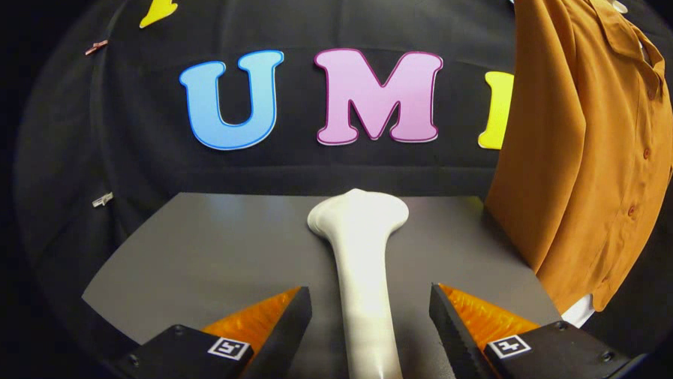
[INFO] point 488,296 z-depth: 17.6 centimetres
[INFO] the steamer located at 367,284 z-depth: 17.5 centimetres
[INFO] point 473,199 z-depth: 32.9 centimetres
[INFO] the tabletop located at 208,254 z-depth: 24.8 centimetres
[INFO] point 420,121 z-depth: 64.7 centimetres
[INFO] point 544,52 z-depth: 12.3 centimetres
